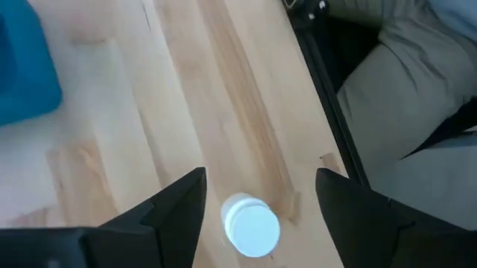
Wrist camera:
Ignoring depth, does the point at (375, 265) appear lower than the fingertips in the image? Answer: Yes
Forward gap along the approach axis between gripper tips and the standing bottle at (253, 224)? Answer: Approx. 5.1cm
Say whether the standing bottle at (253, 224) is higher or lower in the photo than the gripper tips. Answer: Lower
